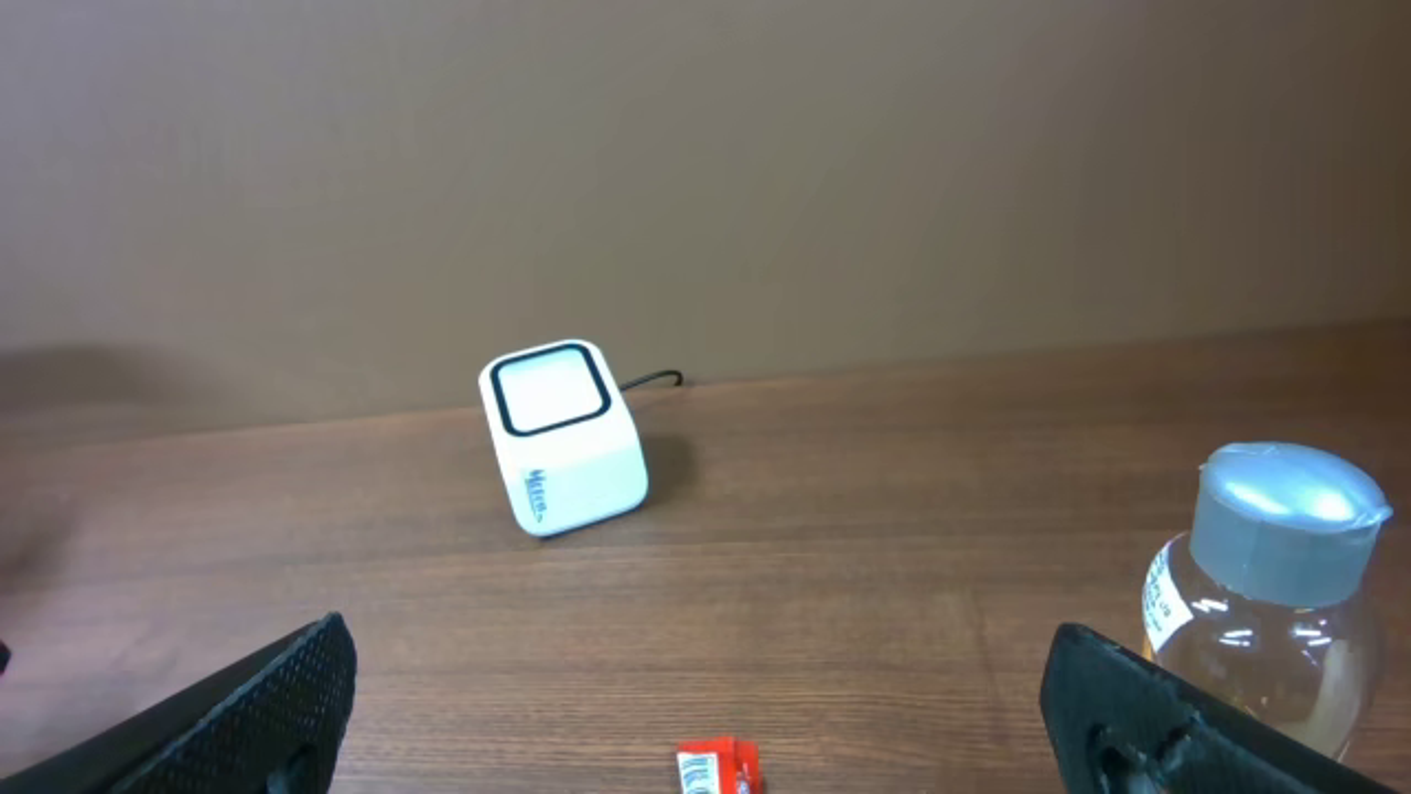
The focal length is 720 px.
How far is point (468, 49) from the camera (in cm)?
54.0
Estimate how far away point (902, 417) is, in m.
0.53
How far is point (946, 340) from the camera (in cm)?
60.6
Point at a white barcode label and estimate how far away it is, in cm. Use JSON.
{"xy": [1169, 616], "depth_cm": 20.6}
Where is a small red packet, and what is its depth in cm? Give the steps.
Position in the image: (717, 762)
Edges: (677, 765), (757, 765)
Apparent span = 757 - 677 = 80 px
Actual span ~ 3.2 cm
Depth = focal length * actual span / apparent span = 720 * 3.2 / 80 = 28.8 cm
